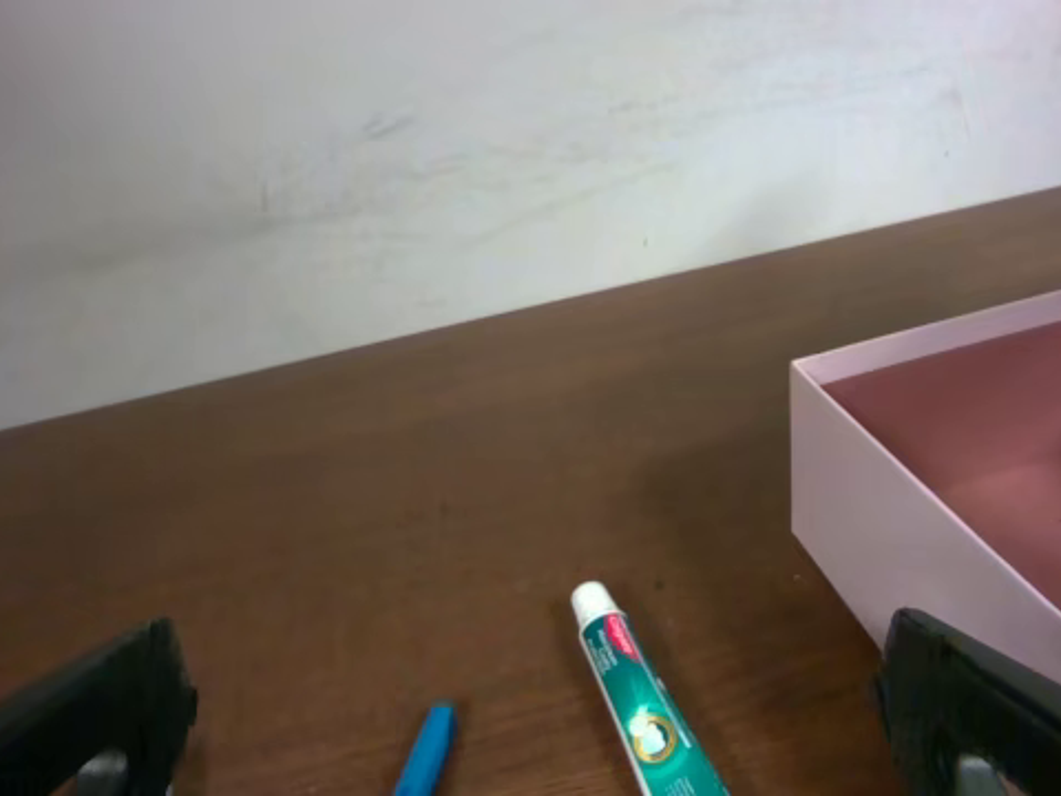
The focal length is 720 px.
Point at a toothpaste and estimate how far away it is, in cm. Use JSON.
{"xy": [673, 755], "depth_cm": 23.5}
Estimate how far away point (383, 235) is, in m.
0.568
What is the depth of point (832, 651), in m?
0.278
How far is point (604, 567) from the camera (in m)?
0.340
